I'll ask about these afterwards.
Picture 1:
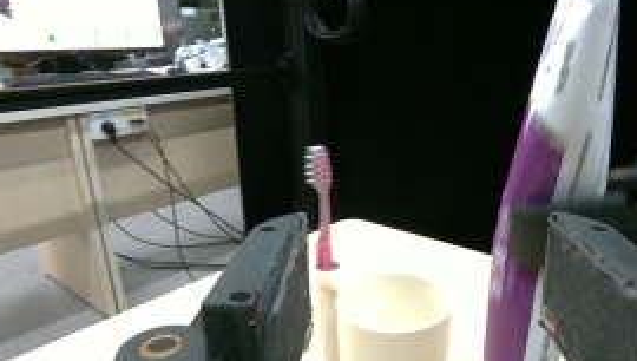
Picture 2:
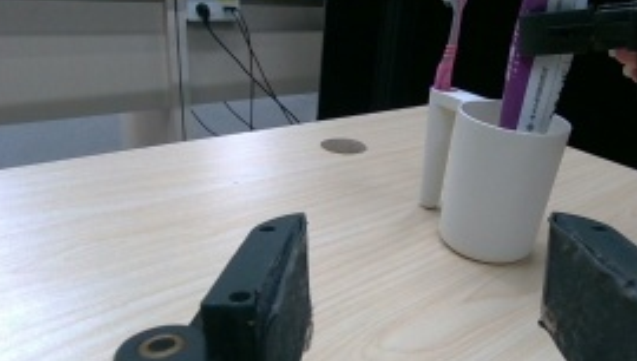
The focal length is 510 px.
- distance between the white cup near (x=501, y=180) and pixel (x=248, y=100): 1.52 metres
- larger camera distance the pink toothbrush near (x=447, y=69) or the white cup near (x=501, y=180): the pink toothbrush
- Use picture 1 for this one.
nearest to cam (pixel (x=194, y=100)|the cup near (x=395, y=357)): the cup near (x=395, y=357)
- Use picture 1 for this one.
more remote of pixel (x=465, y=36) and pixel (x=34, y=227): pixel (x=34, y=227)
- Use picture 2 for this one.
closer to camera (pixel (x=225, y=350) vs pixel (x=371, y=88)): pixel (x=225, y=350)
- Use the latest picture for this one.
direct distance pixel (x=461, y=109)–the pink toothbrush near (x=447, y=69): 0.06 metres
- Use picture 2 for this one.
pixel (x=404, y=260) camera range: 0.34 metres
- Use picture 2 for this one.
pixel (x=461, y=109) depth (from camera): 0.33 metres
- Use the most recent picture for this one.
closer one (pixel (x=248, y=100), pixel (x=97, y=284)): pixel (x=97, y=284)
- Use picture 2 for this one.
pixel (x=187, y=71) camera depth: 1.63 metres
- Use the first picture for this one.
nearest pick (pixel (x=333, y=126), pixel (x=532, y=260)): pixel (x=532, y=260)
